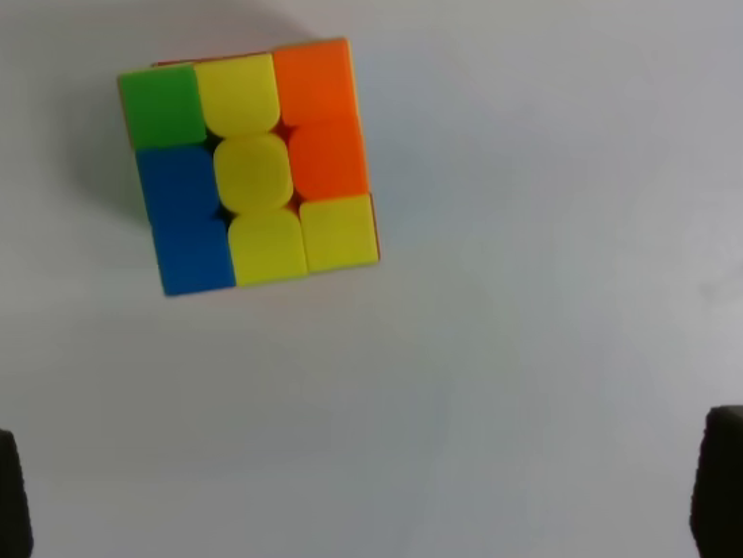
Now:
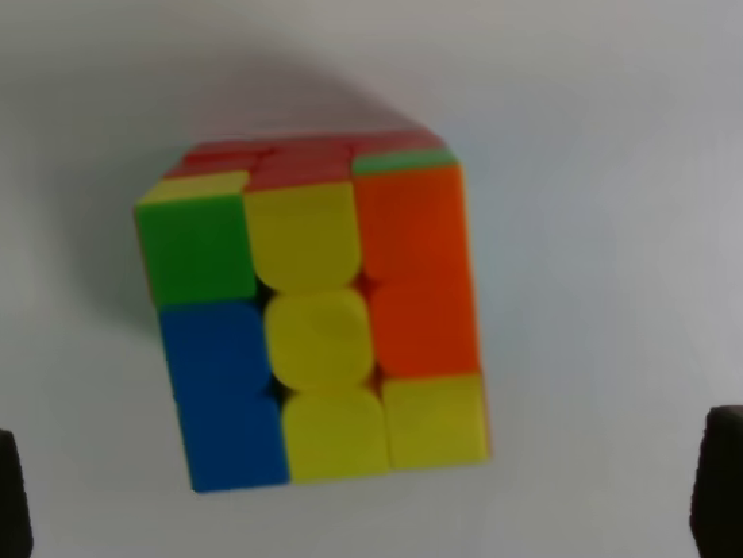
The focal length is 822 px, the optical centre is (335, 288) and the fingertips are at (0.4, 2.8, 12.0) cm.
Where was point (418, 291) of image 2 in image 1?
[321, 134]
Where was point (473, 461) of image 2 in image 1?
[368, 263]
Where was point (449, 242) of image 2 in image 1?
[341, 97]
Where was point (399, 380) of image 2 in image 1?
[311, 202]
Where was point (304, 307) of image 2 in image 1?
[241, 147]
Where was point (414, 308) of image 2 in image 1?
[319, 147]
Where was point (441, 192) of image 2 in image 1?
[334, 59]
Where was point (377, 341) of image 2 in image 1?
[294, 172]
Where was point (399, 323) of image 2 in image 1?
[309, 159]
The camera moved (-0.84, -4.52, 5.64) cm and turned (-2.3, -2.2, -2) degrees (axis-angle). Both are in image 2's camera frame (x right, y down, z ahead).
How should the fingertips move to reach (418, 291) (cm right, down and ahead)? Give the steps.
Same point in image 1: (321, 134)
Lens distortion: small
Without the rotation = (321, 134) rotated by (2.3, 2.2, 2) degrees = (359, 100)
Parallax in y = 100 − 291 = -191 px
Pixels from centre = 100 − 288 = -188 px
Depth = (focal length × move down − pixels from centre × move ahead) / parallax = (822 × (-4.52) − (-188) × 5.64) / (-191) = (-3715.44 − (-1060.32)) / (-191) = -2655.12 / (-191) = 13.9 cm
Right of the camera = (x − centre x) × depth / focal length = (418 − 335) × 13.9 / 822 = 1.4 cm
Down from the camera = (y − centre y) × depth / focal length = (291 − 288) × 13.9 / 822 = 0.1 cm
Offset = (right, down, depth) − fingertips = (1.4, 0.1, 13.9) − (0.4, 2.8, 12.0) = (1.0, -2.7, 1.9) cm
If I closed now, would that point be between the fingertips? no
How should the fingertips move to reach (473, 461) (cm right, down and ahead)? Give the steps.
Same point in image 1: (368, 263)
Lens distortion: small
Without the rotation = (368, 263) rotated by (2.3, 2.2, 2) degrees = (401, 232)
Parallax in y = 232 − 461 = -229 px
Pixels from centre = 232 − 288 = -56 px
Depth = (focal length × move down − pixels from centre × move ahead) / parallax = (822 × (-4.52) − (-56) × 5.64) / (-229) = (-3715.44 − (-315.84)) / (-229) = -3399.6 / (-229) = 14.8 cm
Right of the camera = (x − centre x) × depth / focal length = (473 − 335) × 14.8 / 822 = 2.5 cm
Down from the camera = (y − centre y) × depth / focal length = (461 − 288) × 14.8 / 822 = 3.1 cm
Offset = (right, down, depth) − fingertips = (2.5, 3.1, 14.8) − (0.4, 2.8, 12.0) = (2.1, 0.3, 2.8) cm
If I closed now, would that point be between the fingertips? no
